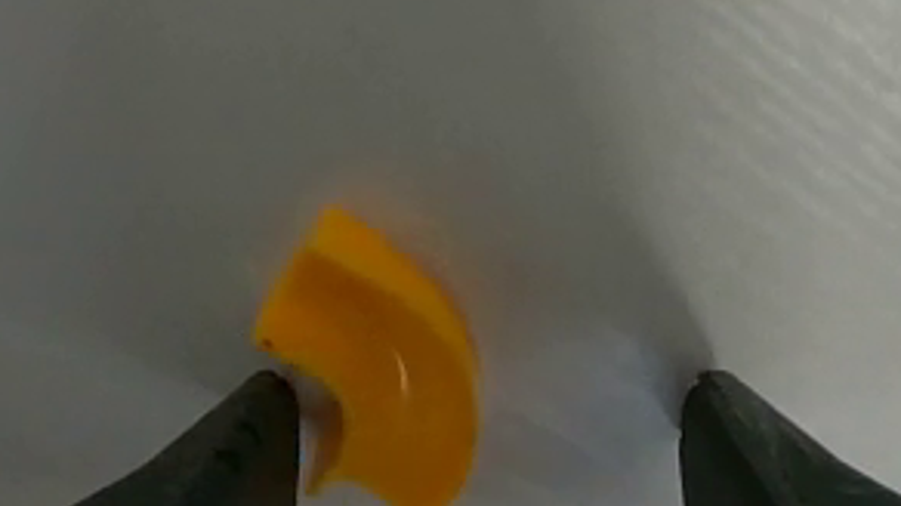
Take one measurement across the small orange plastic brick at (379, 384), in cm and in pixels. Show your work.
Actual size ≈ 3.0 cm
Endpoints: (263, 307), (474, 448)
Apparent size = √((474 − 263)² + (448 − 307)²) = 254 px
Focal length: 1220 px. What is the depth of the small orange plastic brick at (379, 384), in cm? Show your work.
Distance = focal length × actual size ÷ apparent size = 1220 × 3.0 ÷ 254 = 14.4 cm
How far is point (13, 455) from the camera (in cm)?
15.4
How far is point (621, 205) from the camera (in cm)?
13.6
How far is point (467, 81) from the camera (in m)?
0.13
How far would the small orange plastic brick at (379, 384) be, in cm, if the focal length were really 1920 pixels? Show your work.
Distance = focal length × actual size ÷ apparent size = 1920 × 3.0 ÷ 254 = 22.7 cm
